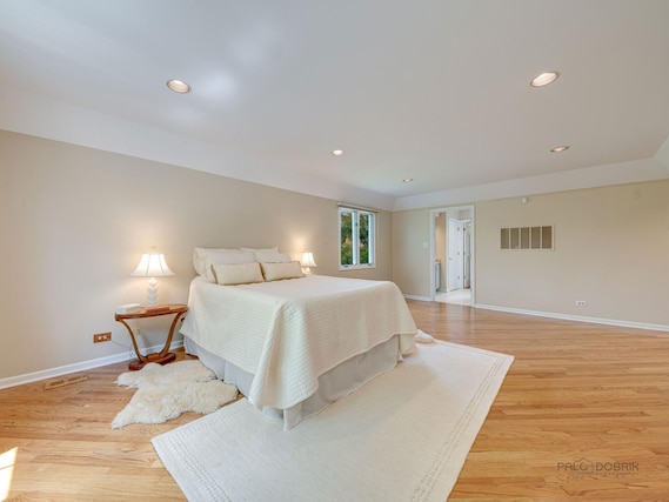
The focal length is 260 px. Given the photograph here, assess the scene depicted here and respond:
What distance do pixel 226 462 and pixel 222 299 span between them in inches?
49.0

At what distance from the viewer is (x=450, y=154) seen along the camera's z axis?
3555mm

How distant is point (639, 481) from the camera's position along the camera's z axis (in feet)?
4.47

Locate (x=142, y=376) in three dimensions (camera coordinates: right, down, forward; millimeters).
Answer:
(-1668, 1090, 2179)

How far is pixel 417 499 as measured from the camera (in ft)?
3.90

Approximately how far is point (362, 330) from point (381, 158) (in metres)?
2.44

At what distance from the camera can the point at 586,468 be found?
1.43m

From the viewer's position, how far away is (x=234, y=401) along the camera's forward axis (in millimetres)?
1937

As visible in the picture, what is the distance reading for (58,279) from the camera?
222 centimetres

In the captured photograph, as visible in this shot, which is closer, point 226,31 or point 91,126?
point 226,31

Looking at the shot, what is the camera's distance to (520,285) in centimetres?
492

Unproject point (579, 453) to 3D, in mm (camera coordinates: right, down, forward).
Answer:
(1327, 1106, 1532)

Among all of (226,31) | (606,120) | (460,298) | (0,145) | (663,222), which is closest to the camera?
(226,31)

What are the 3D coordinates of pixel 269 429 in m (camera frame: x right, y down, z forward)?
(-0.41, 1.11, 1.62)

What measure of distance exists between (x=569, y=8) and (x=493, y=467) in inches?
94.5

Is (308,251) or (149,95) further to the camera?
(308,251)

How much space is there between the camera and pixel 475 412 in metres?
1.88

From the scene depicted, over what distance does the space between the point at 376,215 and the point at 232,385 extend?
4.79m

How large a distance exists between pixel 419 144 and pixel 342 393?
2.78 metres

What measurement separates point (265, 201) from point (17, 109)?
8.09ft

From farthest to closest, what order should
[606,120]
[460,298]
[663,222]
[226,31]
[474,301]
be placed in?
[460,298]
[474,301]
[663,222]
[606,120]
[226,31]

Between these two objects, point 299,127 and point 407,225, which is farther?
point 407,225

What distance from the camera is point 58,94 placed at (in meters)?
2.07
